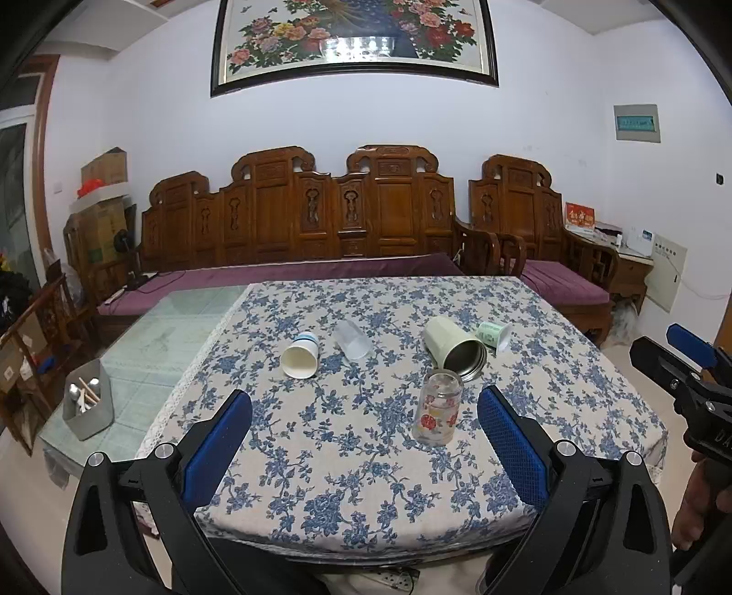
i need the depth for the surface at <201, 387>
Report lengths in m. The surface at <201, 387> sits about 0.47 m away.
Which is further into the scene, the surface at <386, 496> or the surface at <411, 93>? I think the surface at <411, 93>.
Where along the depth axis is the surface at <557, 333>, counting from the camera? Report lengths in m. Around 0.61 m.
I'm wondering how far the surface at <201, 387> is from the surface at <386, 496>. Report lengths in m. Approximately 0.40 m.
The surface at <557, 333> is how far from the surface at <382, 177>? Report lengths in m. Approximately 1.24 m.
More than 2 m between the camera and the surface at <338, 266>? no
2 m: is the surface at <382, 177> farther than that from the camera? no
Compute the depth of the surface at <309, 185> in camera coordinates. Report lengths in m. 1.47 m.
